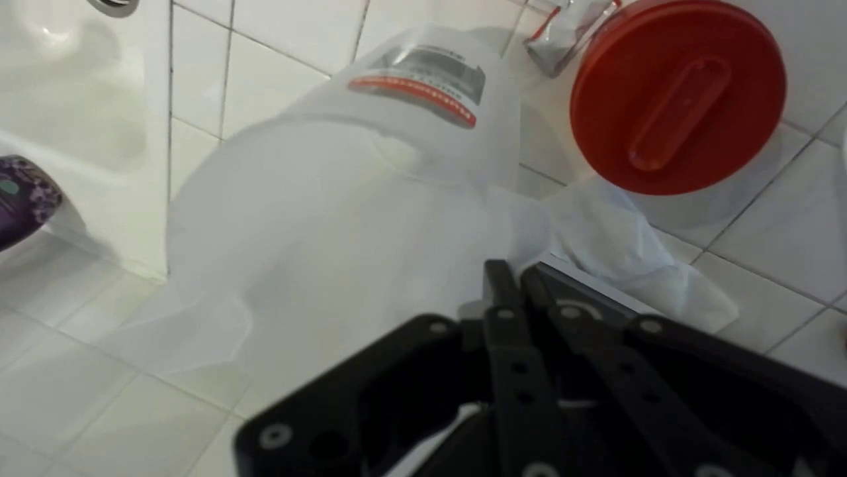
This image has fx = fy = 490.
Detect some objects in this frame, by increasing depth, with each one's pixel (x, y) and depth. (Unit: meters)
red plastic lid: [678, 96]; 0.285 m
white tissue: [598, 228]; 0.408 m
purple bottle: [29, 197]; 0.561 m
white sink: [85, 95]; 0.680 m

